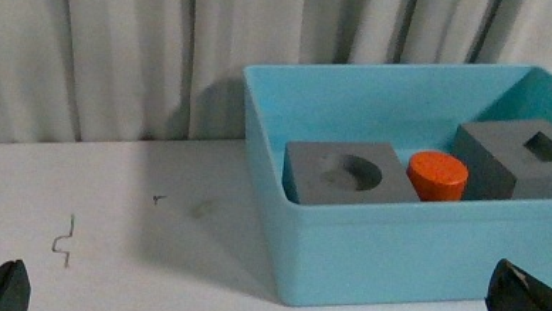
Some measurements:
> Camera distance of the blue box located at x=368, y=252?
0.396 metres.
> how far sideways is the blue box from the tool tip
Right: 0.112 metres.
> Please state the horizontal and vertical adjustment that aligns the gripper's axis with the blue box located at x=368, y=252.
Right: 0.112 metres, down: 0.192 metres.
